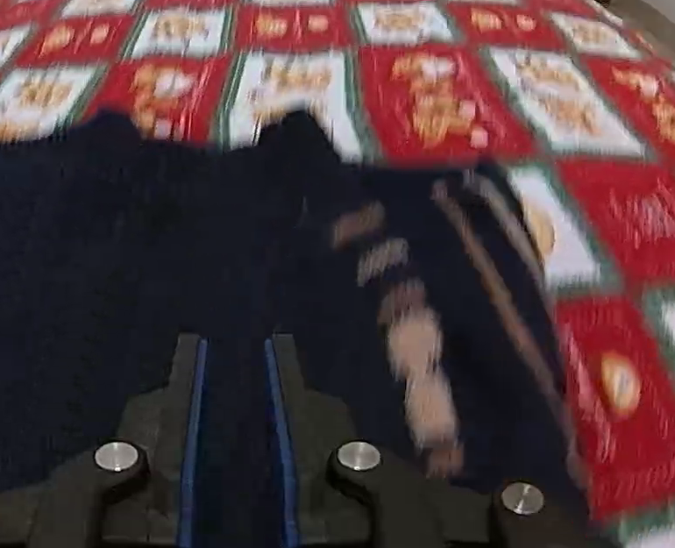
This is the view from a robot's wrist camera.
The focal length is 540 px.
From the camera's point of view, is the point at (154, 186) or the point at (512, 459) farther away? the point at (154, 186)
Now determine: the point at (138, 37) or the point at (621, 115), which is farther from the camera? the point at (138, 37)
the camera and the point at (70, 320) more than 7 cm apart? yep
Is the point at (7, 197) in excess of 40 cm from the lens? nope
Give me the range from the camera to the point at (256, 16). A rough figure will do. about 40 cm
